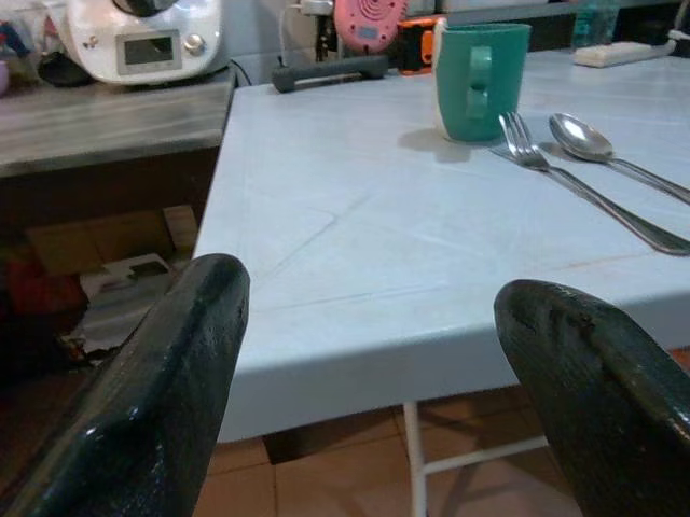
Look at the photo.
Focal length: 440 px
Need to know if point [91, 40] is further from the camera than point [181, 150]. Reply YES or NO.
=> YES.
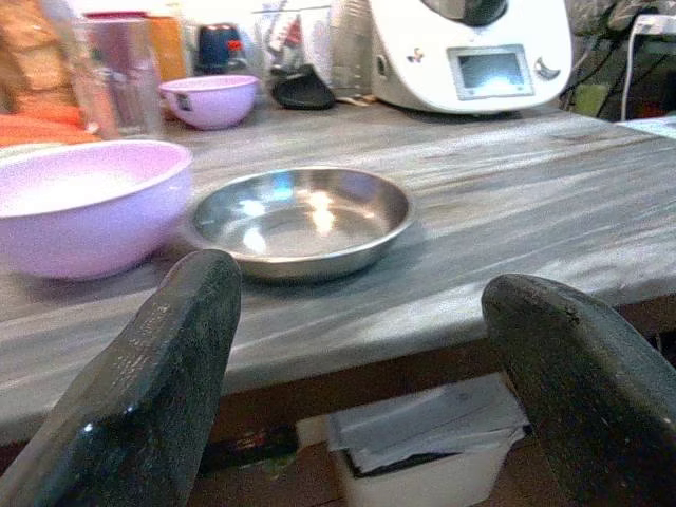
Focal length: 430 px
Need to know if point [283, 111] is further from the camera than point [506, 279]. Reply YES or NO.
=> YES.
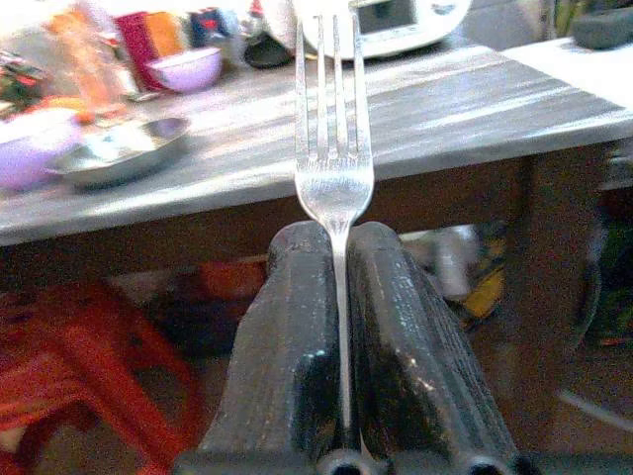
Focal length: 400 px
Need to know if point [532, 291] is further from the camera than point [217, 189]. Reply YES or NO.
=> YES.
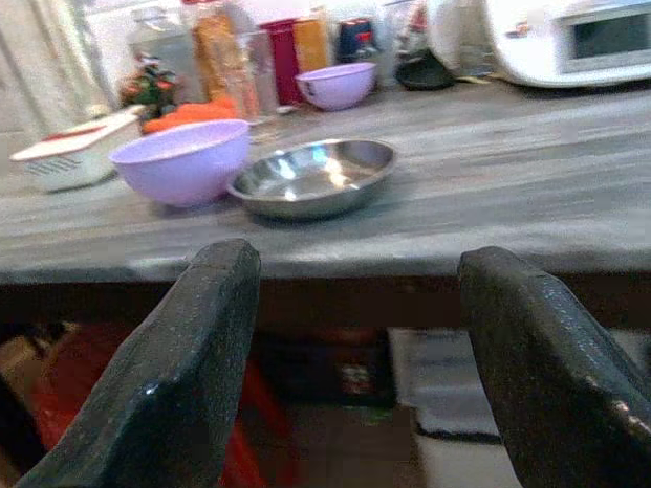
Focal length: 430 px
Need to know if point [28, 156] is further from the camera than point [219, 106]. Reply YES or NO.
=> NO.
